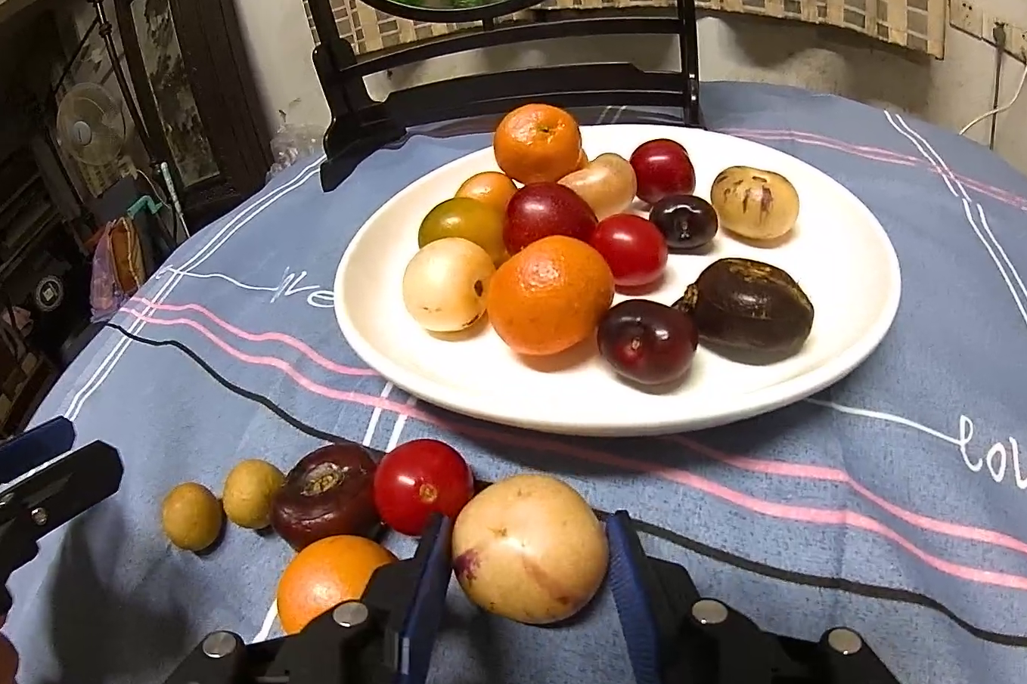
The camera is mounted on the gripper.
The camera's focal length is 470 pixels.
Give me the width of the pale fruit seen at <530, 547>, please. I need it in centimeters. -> 3.9 centimetres
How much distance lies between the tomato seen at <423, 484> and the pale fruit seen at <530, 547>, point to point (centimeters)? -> 3.8 centimetres
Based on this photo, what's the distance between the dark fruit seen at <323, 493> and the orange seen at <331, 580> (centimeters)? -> 4.0 centimetres
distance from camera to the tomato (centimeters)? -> 12.6 centimetres
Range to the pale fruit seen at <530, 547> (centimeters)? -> 10.5 centimetres
